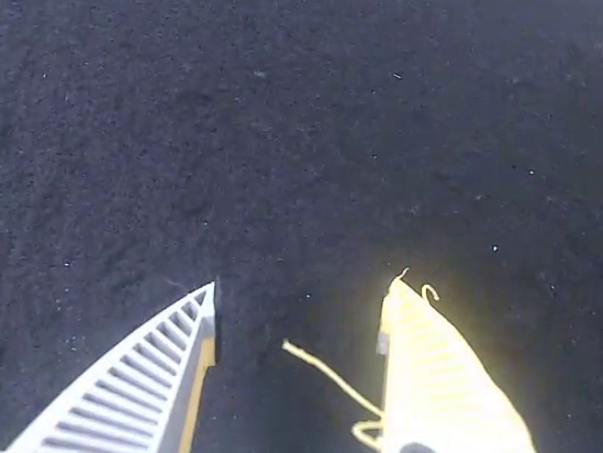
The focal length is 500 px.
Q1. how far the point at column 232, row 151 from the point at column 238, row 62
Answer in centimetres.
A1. 5.4 cm.

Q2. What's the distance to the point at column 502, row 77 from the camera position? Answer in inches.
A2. 10.1 in.

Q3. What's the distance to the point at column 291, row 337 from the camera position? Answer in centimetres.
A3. 18.1 cm.

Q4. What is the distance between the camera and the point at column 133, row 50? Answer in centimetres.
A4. 23.6 cm.

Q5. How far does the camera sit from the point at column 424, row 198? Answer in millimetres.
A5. 218 mm.

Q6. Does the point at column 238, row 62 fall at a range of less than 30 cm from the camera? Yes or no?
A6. Yes.

